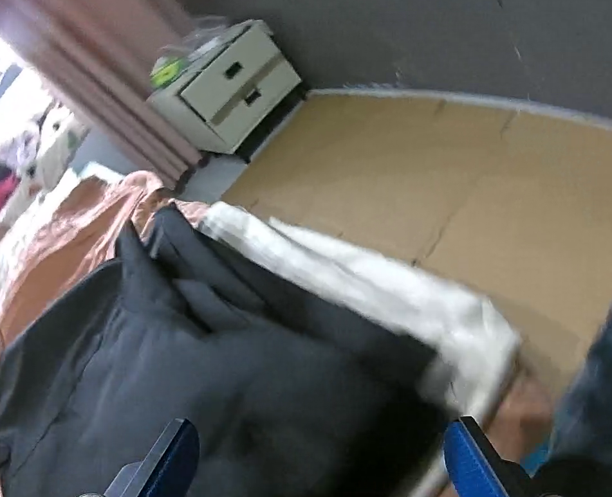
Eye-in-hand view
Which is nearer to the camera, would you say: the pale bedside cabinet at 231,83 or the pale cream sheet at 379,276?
pale cream sheet

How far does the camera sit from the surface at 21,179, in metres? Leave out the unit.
1.37

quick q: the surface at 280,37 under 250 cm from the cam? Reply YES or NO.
YES

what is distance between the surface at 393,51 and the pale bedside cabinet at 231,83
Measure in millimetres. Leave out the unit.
552

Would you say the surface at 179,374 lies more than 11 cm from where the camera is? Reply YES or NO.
YES

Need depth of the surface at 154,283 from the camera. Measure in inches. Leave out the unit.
10

